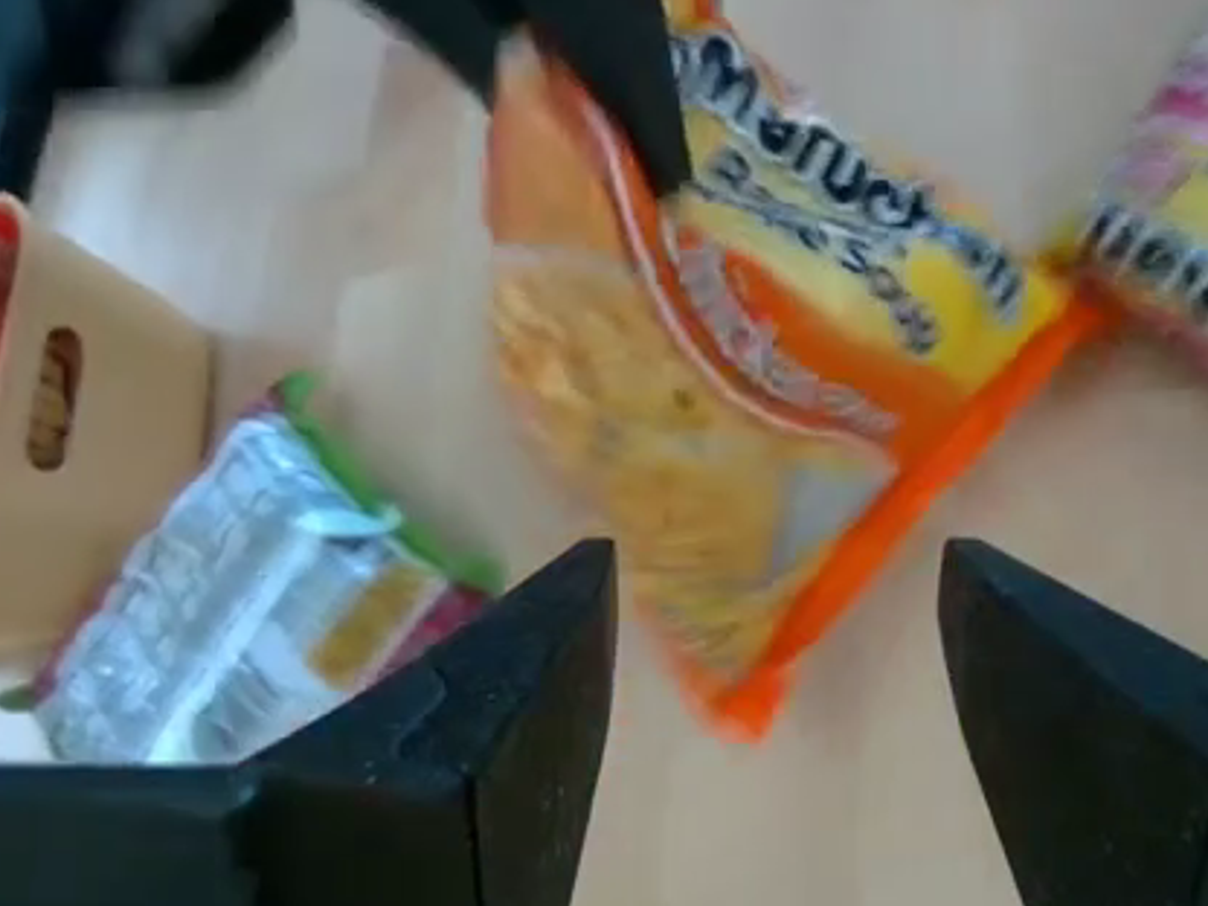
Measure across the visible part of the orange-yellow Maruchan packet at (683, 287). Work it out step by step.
Actual size ≈ 9.9 cm
Edges: (501, 96), (910, 525)
Apparent size = √((910 − 501)² + (525 − 96)²) = 593 px
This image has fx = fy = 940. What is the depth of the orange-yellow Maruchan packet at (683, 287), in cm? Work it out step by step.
Distance from the camera = focal length × actual size / apparent size = 940 × 9.9 / 593 = 15.7 cm
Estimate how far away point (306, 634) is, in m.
0.250
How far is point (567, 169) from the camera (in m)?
0.135
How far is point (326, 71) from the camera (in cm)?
38.3
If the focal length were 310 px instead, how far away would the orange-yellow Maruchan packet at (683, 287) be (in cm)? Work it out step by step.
Distance from the camera = focal length × actual size / apparent size = 310 × 9.9 / 593 = 5.2 cm
